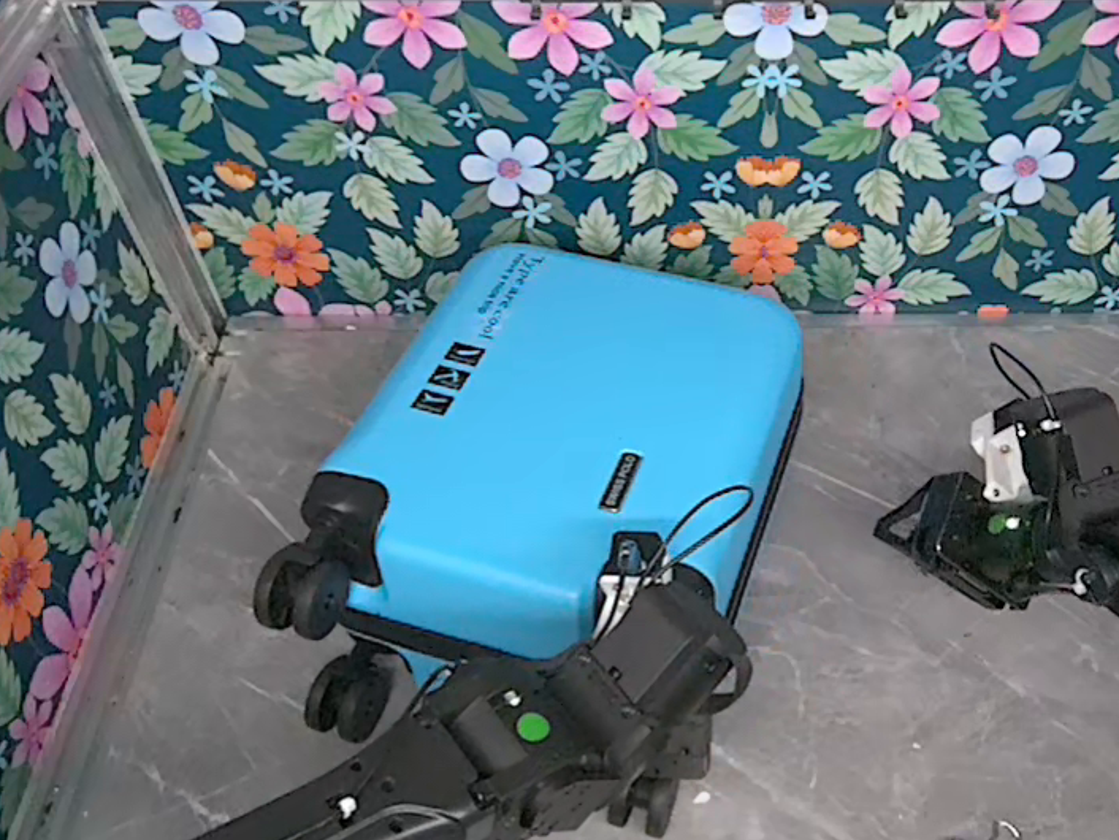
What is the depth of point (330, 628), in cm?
82.5
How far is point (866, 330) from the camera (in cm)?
122.5
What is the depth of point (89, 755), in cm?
94.6
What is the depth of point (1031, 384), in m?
1.177
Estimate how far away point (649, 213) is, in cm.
115.8
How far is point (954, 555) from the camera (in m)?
0.806
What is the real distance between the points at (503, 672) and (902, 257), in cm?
76.3
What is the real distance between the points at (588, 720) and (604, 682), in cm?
2.1
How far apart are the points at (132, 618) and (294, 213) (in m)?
0.414
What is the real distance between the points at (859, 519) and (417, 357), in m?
0.429
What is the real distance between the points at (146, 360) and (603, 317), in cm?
52.5
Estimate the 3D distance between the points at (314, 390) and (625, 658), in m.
0.695
